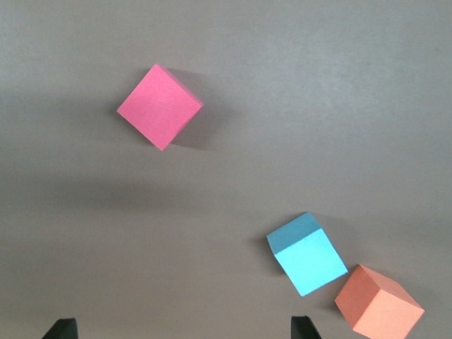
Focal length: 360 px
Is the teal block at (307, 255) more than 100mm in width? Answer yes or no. No.
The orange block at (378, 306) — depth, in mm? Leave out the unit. 398
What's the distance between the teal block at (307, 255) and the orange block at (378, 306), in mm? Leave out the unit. 102
